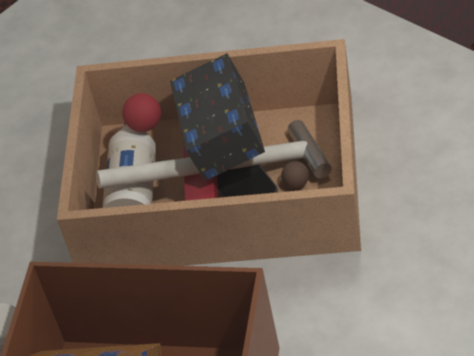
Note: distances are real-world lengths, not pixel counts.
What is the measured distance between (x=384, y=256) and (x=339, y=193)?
0.430 ft

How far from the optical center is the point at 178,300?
1750 mm

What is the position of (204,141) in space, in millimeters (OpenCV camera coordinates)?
(-45, -50, 1880)

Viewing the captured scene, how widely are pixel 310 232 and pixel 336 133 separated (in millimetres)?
233

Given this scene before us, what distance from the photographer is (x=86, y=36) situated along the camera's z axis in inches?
89.74

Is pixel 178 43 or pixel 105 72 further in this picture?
pixel 178 43

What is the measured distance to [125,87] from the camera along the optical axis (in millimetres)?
2066

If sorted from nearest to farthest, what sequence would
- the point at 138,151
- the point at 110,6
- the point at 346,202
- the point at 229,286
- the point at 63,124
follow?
the point at 229,286 → the point at 346,202 → the point at 138,151 → the point at 63,124 → the point at 110,6

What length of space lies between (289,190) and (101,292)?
358 mm

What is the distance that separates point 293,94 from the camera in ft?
6.80

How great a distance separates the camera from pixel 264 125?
2078mm

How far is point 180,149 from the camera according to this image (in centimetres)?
207.1

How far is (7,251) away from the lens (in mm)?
1990

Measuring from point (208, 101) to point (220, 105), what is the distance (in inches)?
1.00

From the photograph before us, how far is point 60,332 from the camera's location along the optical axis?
1.84m

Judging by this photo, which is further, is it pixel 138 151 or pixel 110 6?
pixel 110 6

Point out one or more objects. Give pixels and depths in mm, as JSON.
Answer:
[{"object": "box", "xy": [216, 117], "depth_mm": 1905}]

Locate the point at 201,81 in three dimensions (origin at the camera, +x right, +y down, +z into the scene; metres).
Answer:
(-0.051, -0.138, 1.979)
